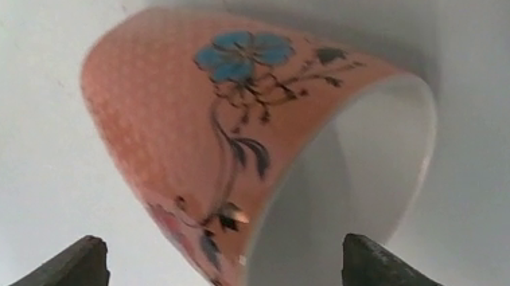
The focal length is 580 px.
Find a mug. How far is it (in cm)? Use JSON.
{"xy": [267, 128], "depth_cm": 13.3}
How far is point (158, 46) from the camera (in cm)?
17.2
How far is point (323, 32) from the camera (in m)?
0.20
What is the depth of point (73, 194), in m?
0.34
